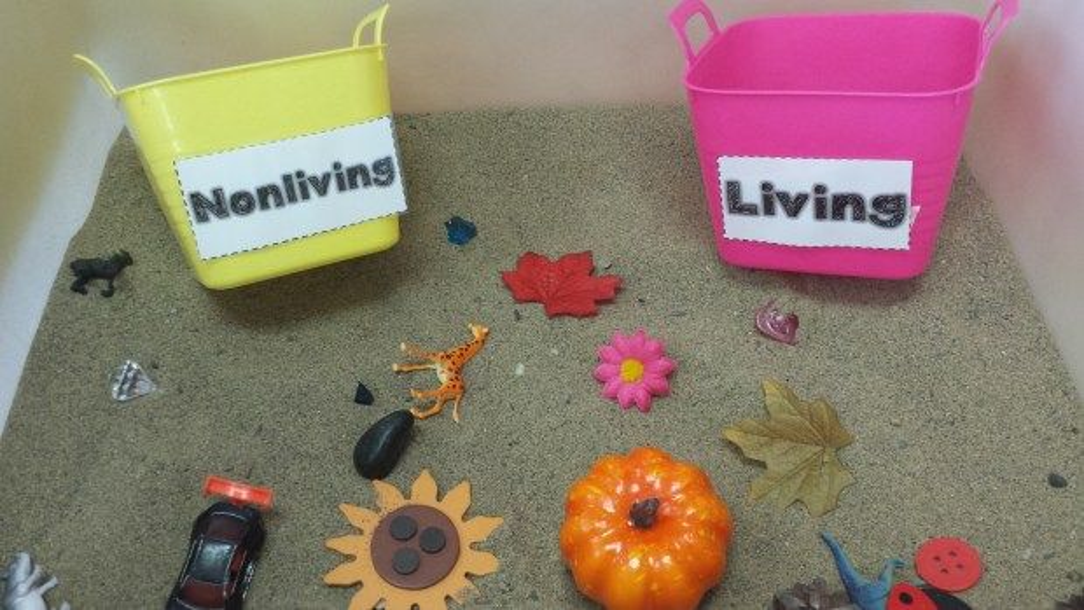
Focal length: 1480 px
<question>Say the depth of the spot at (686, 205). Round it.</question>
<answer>Approx. 83 centimetres.</answer>
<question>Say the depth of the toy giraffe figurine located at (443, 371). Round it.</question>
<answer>Approx. 75 centimetres.</answer>
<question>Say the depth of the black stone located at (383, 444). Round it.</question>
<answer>Approx. 71 centimetres.</answer>
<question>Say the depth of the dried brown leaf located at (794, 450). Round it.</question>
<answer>Approx. 70 centimetres.</answer>
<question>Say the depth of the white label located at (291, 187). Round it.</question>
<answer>Approx. 72 centimetres.</answer>
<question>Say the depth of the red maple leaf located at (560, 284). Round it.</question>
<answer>Approx. 79 centimetres.</answer>
